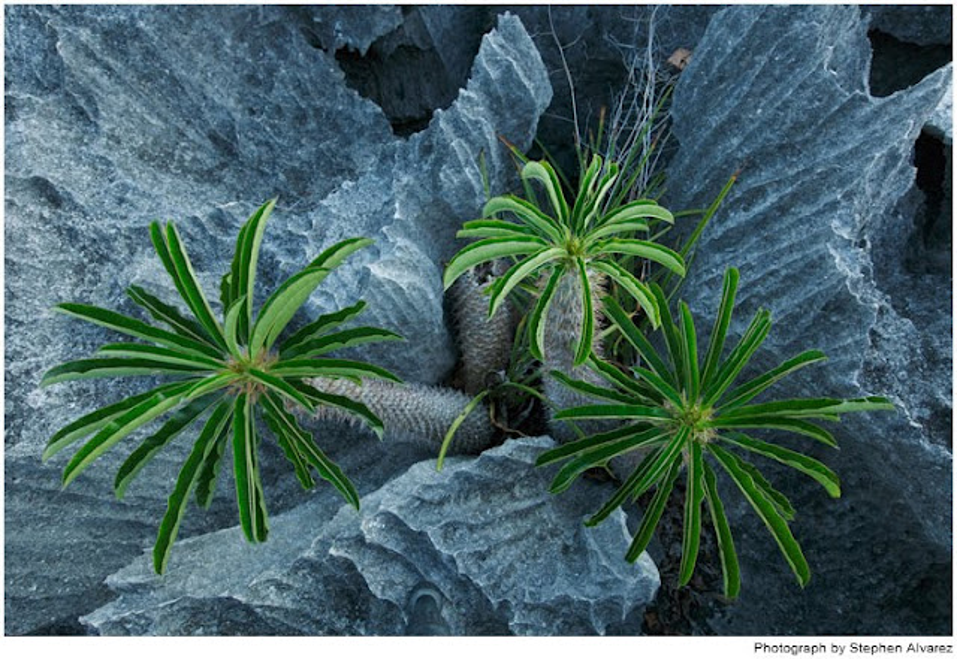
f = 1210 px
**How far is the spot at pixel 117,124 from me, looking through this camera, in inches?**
70.4 in.

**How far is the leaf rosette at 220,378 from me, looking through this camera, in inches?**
51.2 in.

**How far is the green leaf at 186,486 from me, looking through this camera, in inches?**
52.1 in.

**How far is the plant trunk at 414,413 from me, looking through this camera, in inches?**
62.1 in.

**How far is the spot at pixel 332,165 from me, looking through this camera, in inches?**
74.4 in.

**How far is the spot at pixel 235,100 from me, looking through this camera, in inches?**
72.9 in.

